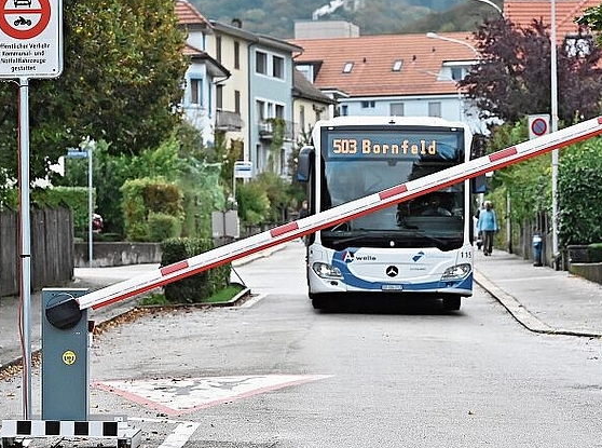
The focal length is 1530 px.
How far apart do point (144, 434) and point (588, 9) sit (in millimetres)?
8070

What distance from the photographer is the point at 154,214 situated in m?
49.8

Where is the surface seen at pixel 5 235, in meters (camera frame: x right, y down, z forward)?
(-5.25, 0.21, 27.23)

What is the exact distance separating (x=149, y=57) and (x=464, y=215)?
40.0 feet

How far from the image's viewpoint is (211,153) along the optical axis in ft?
206

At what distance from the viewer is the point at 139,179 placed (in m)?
50.7

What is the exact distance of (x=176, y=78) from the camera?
35337mm

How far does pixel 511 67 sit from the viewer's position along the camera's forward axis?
171 ft

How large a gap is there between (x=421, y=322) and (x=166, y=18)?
15.1 metres

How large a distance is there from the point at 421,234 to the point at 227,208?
33.3 metres

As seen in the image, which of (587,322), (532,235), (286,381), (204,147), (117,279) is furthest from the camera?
(204,147)

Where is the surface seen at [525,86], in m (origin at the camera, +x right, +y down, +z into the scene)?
(7.62, -4.64, 51.87)

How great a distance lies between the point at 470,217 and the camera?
80.1 feet

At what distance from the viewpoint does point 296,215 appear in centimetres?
7681

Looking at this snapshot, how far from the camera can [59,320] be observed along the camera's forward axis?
10.2 m

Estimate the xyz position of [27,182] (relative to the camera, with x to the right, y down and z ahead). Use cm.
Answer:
(-190, -29, 1066)

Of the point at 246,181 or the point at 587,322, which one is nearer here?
the point at 587,322

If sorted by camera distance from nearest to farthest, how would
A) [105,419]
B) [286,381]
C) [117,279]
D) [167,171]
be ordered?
[105,419] → [286,381] → [117,279] → [167,171]

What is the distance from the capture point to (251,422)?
11.8 metres

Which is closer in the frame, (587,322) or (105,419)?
(105,419)

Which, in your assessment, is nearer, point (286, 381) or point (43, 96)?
point (286, 381)

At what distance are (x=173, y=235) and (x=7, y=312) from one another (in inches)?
1028

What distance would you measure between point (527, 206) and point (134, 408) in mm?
31411
